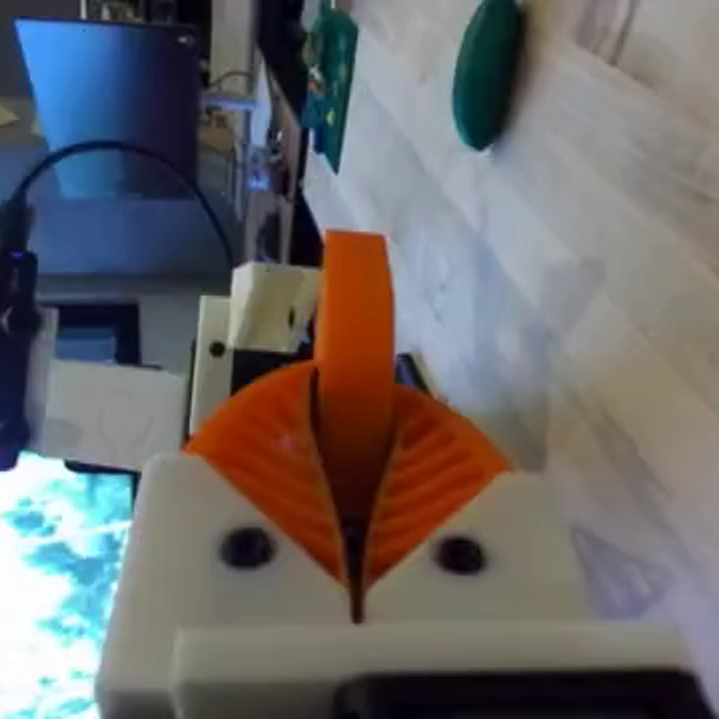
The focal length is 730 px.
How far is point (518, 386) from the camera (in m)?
0.45
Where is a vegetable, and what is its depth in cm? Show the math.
Pixel: (488, 70)
Opposite edges: (457, 66), (515, 79)
Apparent span = √((515 − 457)² + (79 − 66)²) = 59 px
True span ≈ 3.5 cm
Depth = focal length × true span / apparent span = 730 × 3.5 / 59 = 43.3 cm
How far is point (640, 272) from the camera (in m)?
0.33
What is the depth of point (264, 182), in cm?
161.5
